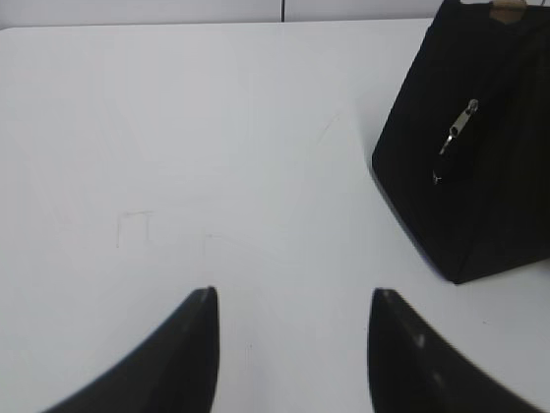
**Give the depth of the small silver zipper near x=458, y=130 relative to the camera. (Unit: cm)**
34.2 centimeters.

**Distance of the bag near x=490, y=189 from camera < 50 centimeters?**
Yes.

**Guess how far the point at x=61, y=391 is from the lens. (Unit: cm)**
35.3 centimeters.

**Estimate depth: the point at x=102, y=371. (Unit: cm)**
36.2 centimeters.

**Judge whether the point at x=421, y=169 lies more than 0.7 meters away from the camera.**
No.

